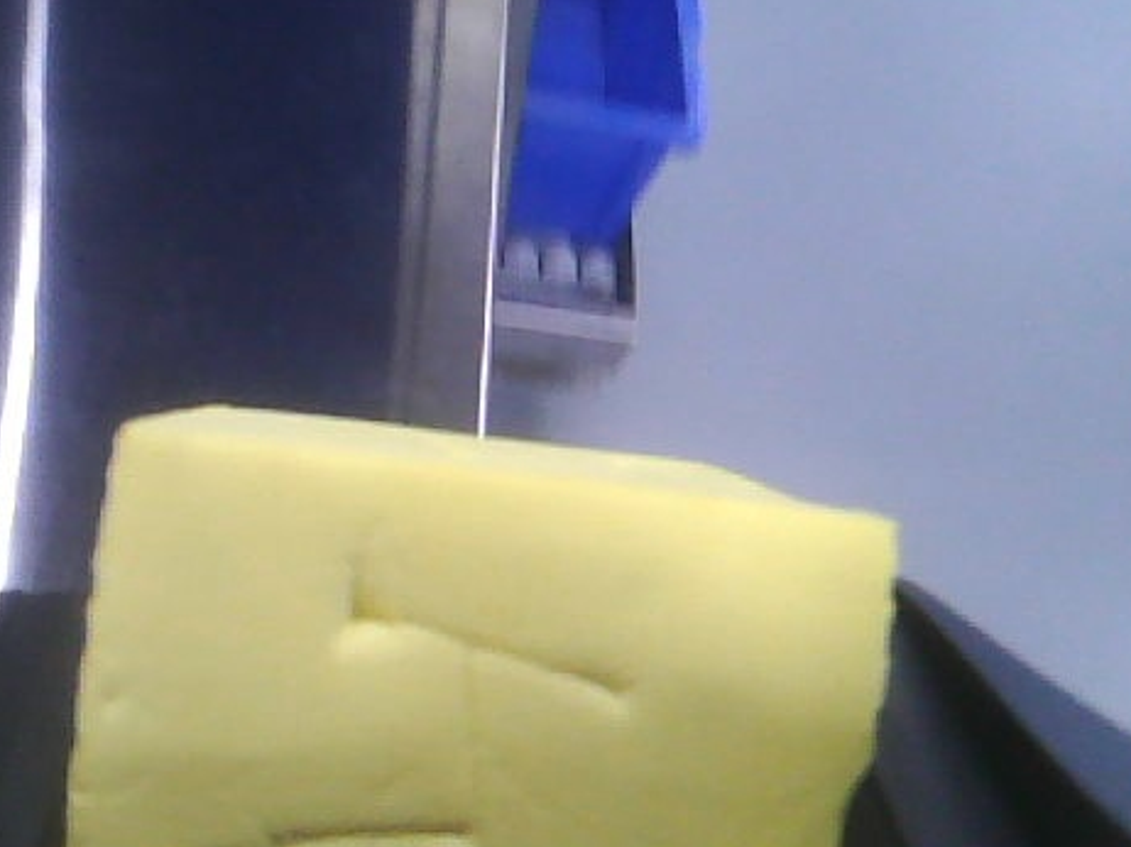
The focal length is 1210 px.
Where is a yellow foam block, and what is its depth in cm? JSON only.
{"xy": [439, 698], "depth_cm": 8.2}
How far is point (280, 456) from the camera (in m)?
0.08
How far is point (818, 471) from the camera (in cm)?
123.6
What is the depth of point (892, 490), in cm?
122.6
